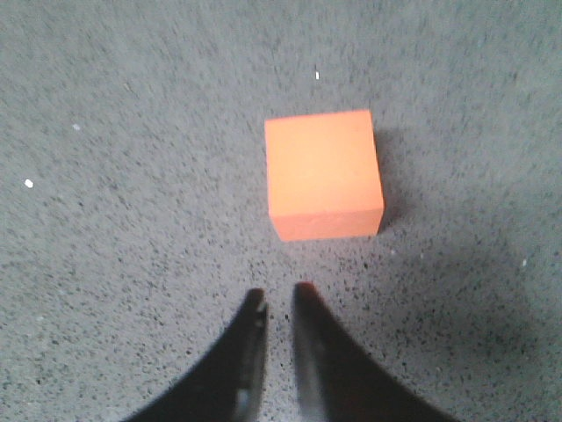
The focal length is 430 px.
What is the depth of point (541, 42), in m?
0.31
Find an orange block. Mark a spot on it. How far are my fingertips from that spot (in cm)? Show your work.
Where the fingertips would meet: at (289, 319), depth ~ 11.7 cm
Orange block: at (325, 189), depth ~ 23.1 cm
Forward = object depth - fingertip depth = 23.1 - 11.7 = 11.4 cm
Right of the fingertips ~ 2.2 cm
Down from the fingertips ~ -3.8 cm
Straight-line distance = sqrt(forward**2 + right**2 + down**2) = sqrt(11.4**2 + 2.2**2 + (-3.8)**2) = 12.2 cm
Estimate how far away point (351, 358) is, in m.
0.08
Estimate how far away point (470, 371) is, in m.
0.25
